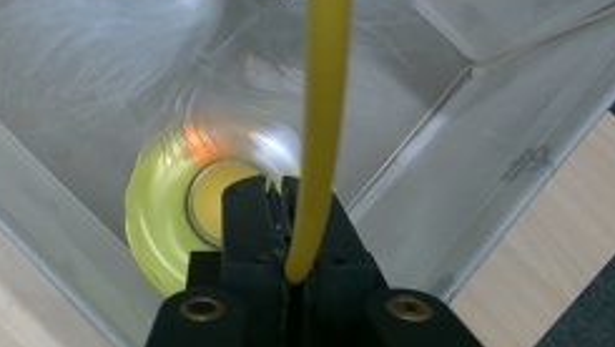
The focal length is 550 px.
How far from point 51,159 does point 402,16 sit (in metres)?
0.27

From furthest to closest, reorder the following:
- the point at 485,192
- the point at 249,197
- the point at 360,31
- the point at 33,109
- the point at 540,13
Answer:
the point at 360,31, the point at 33,109, the point at 540,13, the point at 485,192, the point at 249,197

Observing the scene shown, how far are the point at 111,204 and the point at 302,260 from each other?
31.7 centimetres

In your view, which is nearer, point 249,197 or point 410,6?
point 249,197

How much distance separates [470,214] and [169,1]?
0.859 feet

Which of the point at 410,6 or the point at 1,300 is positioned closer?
the point at 1,300

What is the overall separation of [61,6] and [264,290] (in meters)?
0.36

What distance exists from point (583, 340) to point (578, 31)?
0.95m

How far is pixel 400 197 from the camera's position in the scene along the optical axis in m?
0.35

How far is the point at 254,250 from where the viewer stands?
8.7 centimetres

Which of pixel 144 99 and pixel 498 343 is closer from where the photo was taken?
pixel 144 99

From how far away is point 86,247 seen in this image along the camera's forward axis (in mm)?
277

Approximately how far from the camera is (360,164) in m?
0.40

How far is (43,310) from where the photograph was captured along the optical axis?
356 millimetres

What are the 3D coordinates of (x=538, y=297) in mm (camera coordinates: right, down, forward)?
(162, 89, 414)

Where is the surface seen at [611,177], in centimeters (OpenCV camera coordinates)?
(21.7, 0.3, 43.1)

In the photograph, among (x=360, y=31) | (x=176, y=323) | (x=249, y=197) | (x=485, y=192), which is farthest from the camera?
(x=360, y=31)

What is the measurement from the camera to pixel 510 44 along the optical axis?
375 mm

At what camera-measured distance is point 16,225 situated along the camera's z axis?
0.626 ft

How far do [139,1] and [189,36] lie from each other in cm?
4.7

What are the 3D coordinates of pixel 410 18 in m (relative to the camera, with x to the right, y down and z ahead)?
(0.072, -0.111, 0.411)

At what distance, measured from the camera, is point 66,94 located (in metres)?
0.37

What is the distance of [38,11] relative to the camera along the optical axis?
1.215 ft
